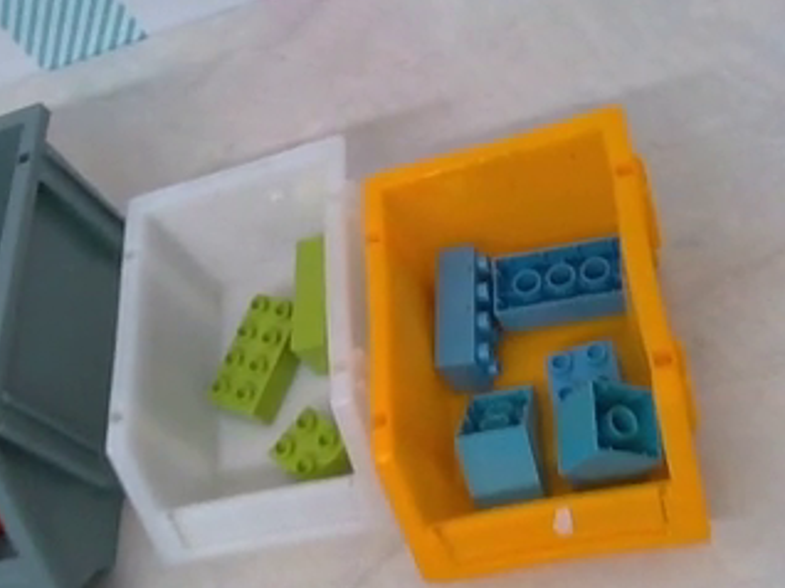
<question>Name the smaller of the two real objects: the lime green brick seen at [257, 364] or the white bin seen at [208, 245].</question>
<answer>the lime green brick</answer>
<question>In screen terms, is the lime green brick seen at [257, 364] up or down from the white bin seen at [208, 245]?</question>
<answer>down</answer>
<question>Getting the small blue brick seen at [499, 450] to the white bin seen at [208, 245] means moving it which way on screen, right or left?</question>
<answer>left</answer>
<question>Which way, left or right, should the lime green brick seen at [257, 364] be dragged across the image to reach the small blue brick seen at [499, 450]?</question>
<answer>right</answer>
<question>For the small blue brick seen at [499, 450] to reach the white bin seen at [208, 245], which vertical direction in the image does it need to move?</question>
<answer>up</answer>
